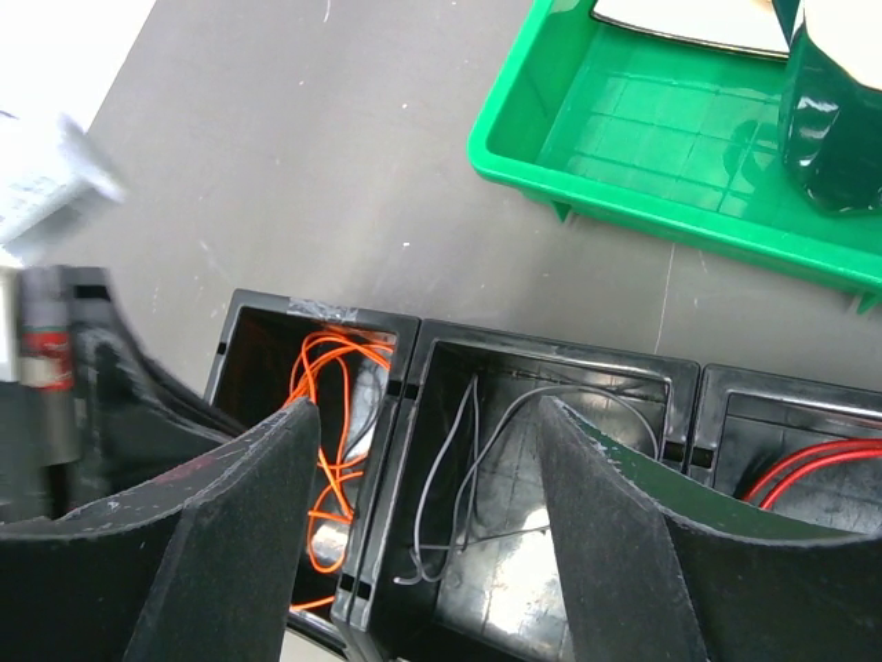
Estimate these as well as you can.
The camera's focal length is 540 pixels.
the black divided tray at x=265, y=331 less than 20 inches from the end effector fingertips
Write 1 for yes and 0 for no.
1
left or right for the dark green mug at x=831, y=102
It's right for the dark green mug at x=831, y=102.
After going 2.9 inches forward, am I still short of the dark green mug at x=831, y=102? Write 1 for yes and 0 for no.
1
